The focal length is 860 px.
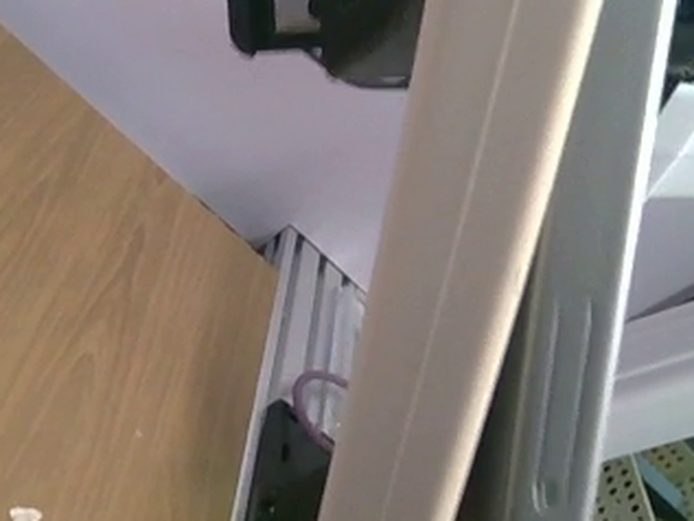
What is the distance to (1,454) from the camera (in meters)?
0.396

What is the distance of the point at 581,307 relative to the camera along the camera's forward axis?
0.236 ft

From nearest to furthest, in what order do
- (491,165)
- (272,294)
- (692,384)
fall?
(491,165) → (692,384) → (272,294)

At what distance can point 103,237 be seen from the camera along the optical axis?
55.4 centimetres

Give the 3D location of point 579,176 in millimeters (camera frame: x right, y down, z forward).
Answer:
(18, -6, 71)

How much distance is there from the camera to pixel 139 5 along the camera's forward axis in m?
0.644

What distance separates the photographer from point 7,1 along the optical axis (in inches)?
25.04

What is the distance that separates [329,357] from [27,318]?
28.8cm

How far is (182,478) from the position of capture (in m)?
0.489

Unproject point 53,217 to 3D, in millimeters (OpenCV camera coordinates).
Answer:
(-184, -27, 524)

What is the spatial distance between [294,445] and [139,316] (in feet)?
0.452

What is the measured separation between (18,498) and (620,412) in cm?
28.6

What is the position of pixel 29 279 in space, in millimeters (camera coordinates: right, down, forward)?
(-183, 10, 477)

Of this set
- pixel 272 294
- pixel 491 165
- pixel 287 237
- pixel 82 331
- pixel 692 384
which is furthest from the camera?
pixel 287 237

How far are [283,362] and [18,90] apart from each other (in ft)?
0.885

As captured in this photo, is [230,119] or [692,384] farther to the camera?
[230,119]

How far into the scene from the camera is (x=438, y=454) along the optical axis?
75 millimetres

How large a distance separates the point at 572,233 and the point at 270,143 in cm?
65.6

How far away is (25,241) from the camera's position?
49.3 centimetres

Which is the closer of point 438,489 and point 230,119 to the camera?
point 438,489

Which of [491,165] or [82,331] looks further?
[82,331]

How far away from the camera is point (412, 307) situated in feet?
0.239
